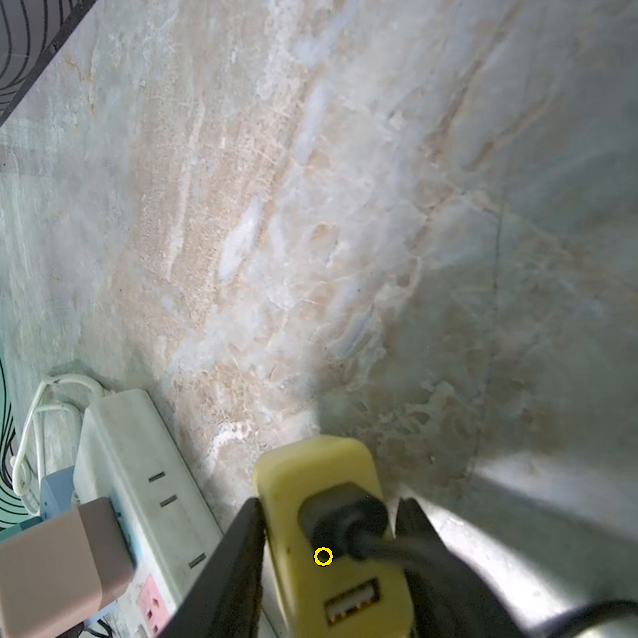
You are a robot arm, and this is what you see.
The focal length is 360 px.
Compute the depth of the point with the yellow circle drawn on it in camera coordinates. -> 73mm
